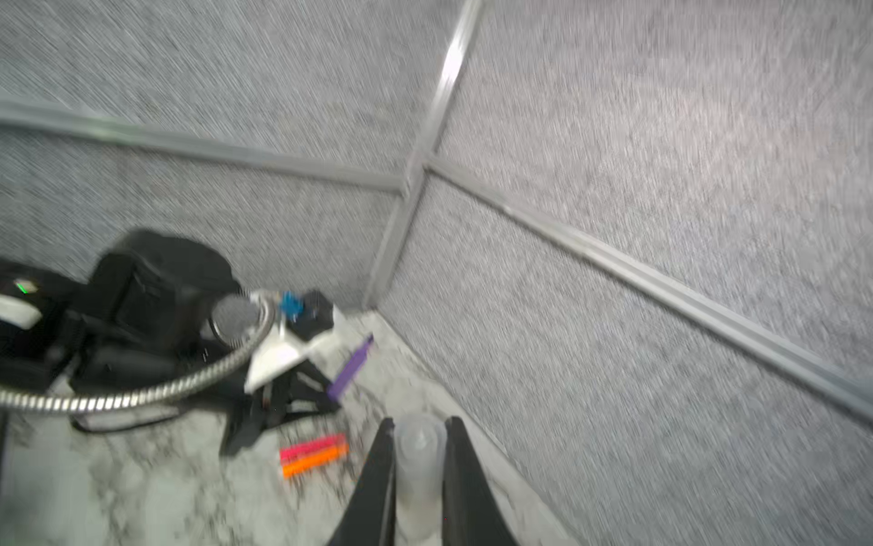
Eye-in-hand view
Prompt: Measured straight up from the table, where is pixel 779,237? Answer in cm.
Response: 59.1 cm

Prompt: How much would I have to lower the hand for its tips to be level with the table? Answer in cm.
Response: 46.8 cm

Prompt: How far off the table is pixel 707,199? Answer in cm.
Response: 60.4 cm

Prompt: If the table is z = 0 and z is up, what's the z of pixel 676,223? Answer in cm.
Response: 55.7 cm

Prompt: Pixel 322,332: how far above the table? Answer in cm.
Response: 37.3 cm

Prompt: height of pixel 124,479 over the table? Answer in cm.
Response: 0.0 cm

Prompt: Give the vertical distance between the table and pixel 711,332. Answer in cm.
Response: 43.6 cm

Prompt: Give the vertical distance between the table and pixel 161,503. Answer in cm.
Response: 0.0 cm

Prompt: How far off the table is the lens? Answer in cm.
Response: 54.7 cm

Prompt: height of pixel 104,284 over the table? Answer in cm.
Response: 38.6 cm

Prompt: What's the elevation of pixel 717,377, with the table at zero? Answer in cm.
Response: 38.4 cm

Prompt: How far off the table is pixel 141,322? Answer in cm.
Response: 36.7 cm

